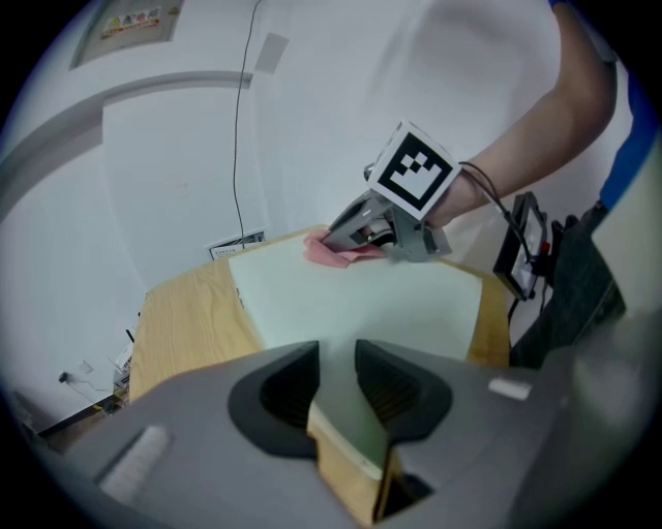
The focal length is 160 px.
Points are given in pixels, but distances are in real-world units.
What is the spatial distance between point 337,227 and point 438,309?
6.30 inches

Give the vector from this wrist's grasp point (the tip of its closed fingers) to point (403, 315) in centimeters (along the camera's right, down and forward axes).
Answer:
(6.0, -0.4, 2.9)

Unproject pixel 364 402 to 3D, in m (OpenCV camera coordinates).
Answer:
(0.023, 0.103, 0.092)

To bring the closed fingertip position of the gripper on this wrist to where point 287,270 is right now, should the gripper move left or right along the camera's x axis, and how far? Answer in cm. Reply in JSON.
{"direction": "left", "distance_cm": 7.2}

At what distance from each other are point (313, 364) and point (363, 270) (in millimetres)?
136

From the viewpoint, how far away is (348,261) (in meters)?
0.221

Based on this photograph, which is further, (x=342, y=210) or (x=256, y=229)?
(x=256, y=229)

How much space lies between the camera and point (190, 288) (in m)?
0.268

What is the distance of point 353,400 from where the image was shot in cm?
9.3

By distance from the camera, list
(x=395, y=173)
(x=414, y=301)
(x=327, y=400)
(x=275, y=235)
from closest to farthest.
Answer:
(x=327, y=400), (x=395, y=173), (x=414, y=301), (x=275, y=235)

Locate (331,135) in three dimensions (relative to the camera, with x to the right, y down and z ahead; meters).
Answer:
(-0.006, -0.415, 0.420)

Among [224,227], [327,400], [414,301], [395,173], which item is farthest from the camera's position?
[224,227]

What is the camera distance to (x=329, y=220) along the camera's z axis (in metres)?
0.577

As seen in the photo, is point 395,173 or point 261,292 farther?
point 261,292

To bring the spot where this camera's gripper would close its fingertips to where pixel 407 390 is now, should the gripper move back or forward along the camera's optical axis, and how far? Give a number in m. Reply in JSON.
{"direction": "back", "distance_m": 0.053}

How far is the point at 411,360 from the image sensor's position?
2.83 inches

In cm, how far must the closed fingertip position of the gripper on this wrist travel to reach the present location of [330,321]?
2.8

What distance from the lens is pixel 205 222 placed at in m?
0.571

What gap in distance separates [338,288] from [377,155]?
378 mm

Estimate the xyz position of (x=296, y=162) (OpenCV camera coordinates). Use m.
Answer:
(-0.156, -0.430, 0.583)

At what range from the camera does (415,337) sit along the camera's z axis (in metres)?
0.123

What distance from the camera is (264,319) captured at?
0.137 meters

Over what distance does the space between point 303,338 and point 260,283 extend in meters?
0.099

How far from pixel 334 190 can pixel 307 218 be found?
21.2cm

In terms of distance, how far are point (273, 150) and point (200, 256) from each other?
24.16 inches

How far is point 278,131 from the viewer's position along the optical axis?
582 millimetres
